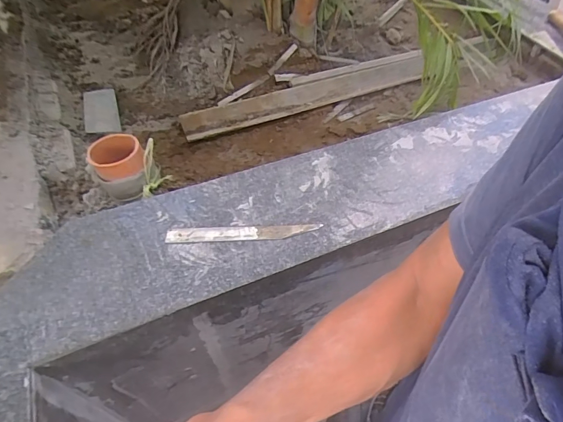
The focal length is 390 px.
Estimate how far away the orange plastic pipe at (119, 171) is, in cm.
67.8
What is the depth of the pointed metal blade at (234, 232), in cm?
57.6
